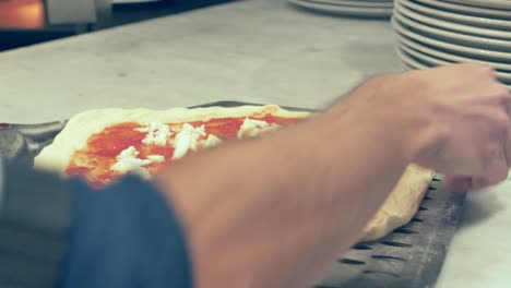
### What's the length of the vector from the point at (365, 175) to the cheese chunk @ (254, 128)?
From the point at (365, 175) to the cheese chunk @ (254, 128) it is 0.324 m.

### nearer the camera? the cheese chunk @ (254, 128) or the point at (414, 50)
In the comparison between the cheese chunk @ (254, 128) and the point at (414, 50), the closer to the camera is the cheese chunk @ (254, 128).

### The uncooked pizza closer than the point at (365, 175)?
no

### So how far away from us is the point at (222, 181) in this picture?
Along the camera's viewing axis, the point at (222, 181) is 0.750 m out.

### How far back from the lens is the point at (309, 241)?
Along the camera's viewing axis, the point at (309, 241) is 0.778 m out.

